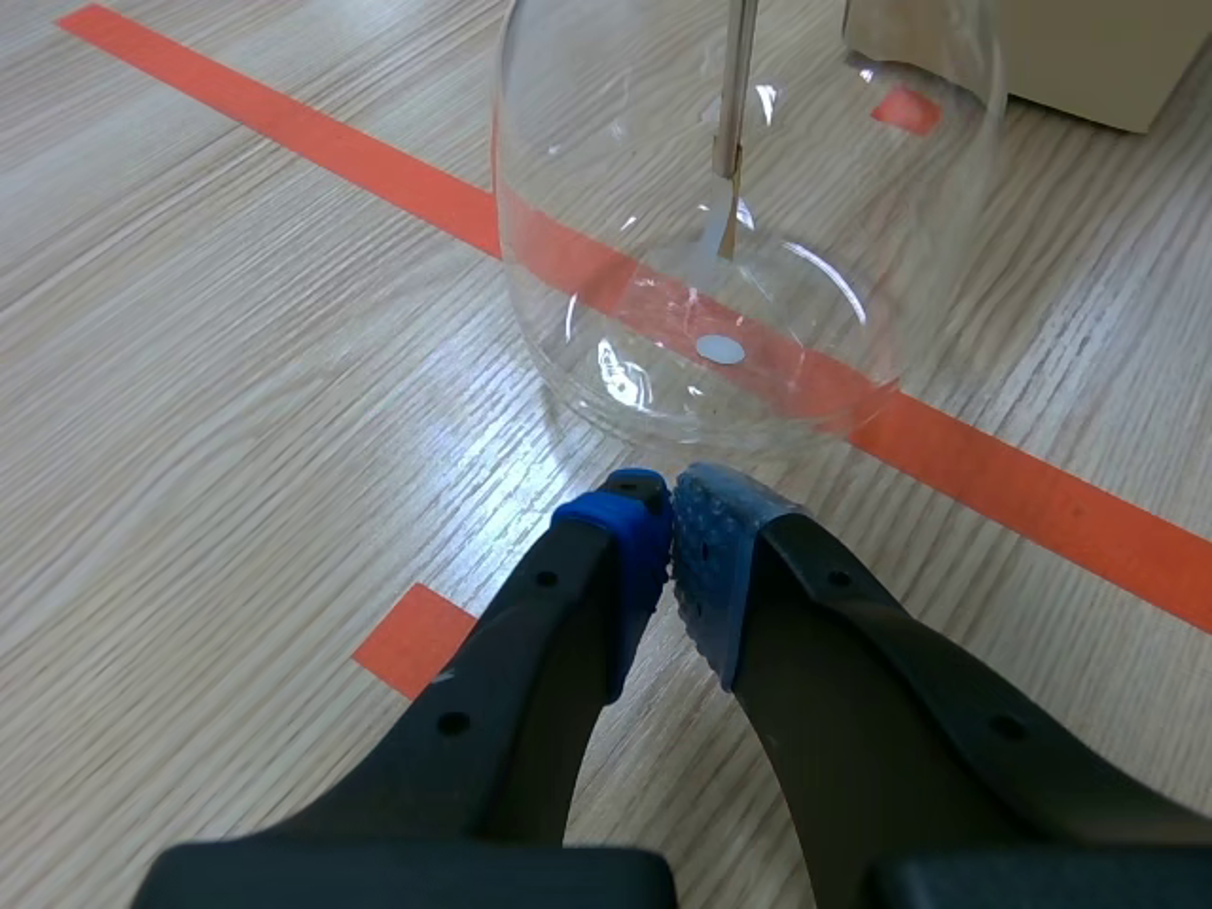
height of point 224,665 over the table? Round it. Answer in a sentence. It's 0 cm up.
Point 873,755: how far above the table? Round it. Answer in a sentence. It's 6 cm up.
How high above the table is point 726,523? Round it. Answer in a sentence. It's 5 cm up.
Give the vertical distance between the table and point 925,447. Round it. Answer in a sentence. It's 0 cm up.
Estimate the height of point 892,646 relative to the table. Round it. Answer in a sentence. Its height is 6 cm.
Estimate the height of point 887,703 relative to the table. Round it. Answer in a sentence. Its height is 6 cm.
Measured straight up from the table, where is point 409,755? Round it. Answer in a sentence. It's 7 cm up.
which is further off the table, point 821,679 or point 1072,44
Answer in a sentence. It's point 821,679.
